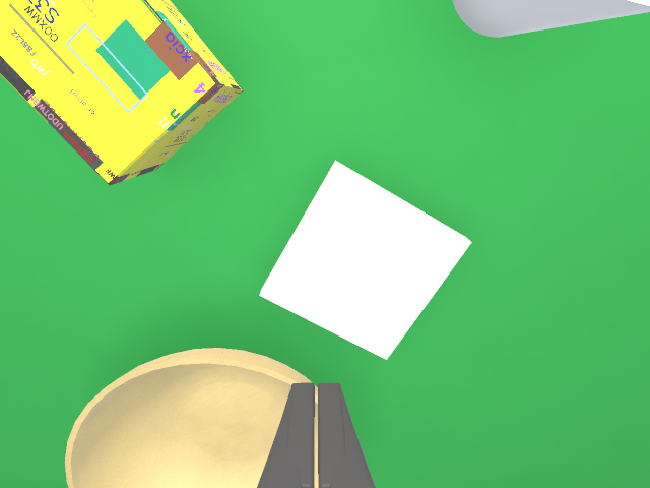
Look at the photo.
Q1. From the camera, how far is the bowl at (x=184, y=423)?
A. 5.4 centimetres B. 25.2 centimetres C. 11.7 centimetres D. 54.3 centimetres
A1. B. 25.2 centimetres

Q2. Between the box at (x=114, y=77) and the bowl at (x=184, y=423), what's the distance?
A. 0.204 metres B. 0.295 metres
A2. A. 0.204 metres

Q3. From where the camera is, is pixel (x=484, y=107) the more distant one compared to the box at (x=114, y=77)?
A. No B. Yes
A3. B. Yes

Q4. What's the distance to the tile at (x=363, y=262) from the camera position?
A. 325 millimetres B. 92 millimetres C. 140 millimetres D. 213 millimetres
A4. D. 213 millimetres

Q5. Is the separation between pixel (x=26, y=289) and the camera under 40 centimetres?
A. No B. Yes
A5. B. Yes

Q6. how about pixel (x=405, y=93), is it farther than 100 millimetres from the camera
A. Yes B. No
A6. A. Yes

